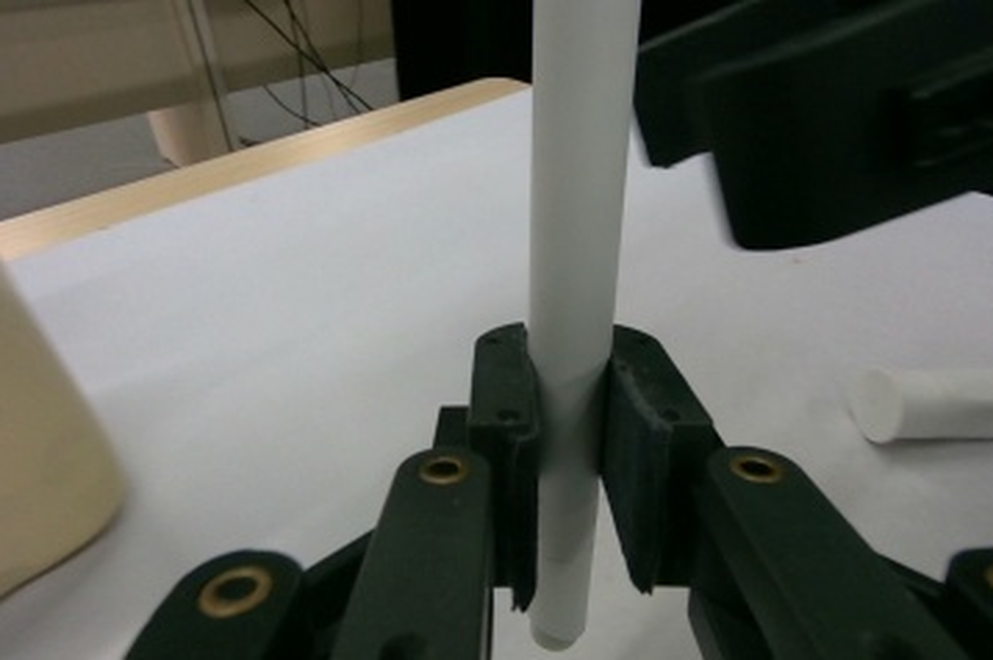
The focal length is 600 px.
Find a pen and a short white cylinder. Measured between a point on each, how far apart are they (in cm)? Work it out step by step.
Pen: at (578, 209), depth ≈ 8.2 cm
Short white cylinder: at (980, 403), depth ≈ 20.7 cm
Offset across the image ≈ 15.8 cm
Depth offset = 20.7 − 8.2 = 12.5 cm
Total distance = √(offset across the image² + depth offset²) = √(15.8² + 12.5²) = 20.1 cm
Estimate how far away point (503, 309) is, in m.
0.28
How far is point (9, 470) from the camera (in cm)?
14.8
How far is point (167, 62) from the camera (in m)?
1.40
